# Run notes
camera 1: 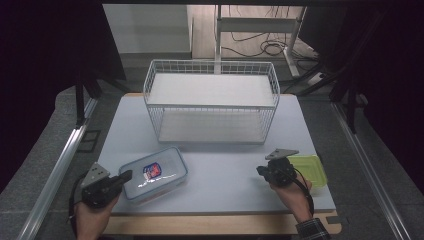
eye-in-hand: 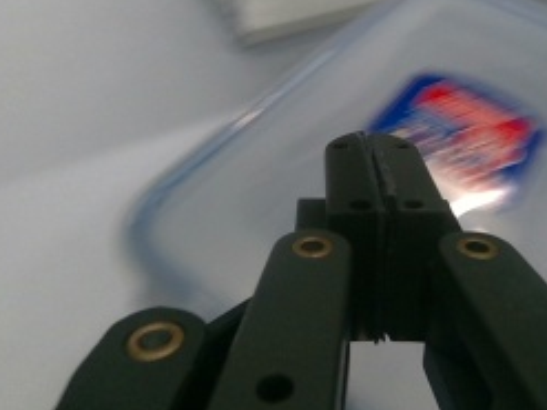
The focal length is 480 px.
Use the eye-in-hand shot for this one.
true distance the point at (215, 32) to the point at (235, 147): 95 mm
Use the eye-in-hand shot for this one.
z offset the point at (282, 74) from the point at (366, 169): 167 mm
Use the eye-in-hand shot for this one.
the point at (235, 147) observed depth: 239 mm
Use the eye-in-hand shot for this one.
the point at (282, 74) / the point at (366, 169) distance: 181 mm
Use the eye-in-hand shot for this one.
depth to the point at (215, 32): 293 mm
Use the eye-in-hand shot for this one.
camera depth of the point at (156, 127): 248 mm
